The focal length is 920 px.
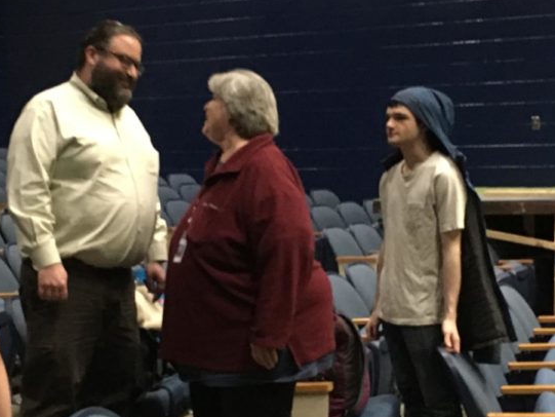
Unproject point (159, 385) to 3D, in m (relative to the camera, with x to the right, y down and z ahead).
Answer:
(-0.40, 0.60, 3.13)

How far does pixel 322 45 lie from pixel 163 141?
5.97 feet

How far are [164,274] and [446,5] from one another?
18.5ft

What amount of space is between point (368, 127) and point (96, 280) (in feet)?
19.1

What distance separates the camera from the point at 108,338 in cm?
243

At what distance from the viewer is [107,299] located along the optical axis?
2368 millimetres

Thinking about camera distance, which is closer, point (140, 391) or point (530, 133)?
point (140, 391)

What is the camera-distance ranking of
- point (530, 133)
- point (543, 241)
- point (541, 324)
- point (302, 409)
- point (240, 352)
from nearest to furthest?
point (240, 352)
point (302, 409)
point (541, 324)
point (543, 241)
point (530, 133)

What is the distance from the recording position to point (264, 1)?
8294 mm

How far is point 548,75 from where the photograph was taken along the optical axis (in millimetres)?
7246

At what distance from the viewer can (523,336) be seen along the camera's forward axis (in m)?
3.39

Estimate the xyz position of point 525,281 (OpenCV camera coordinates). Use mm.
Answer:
(1358, 401, 5070)

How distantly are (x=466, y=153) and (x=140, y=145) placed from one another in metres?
5.34

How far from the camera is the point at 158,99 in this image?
28.8 ft

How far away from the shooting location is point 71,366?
2.27 metres

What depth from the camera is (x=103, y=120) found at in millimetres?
2396

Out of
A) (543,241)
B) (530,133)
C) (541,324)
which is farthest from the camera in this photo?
(530,133)

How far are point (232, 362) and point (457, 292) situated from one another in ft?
2.57

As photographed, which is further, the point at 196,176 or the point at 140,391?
the point at 196,176

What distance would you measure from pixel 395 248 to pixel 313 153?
18.2ft

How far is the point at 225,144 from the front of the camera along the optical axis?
2.13 m

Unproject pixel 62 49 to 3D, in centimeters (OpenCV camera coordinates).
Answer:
(-217, -160, 922)

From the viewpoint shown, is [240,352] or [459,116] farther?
[459,116]
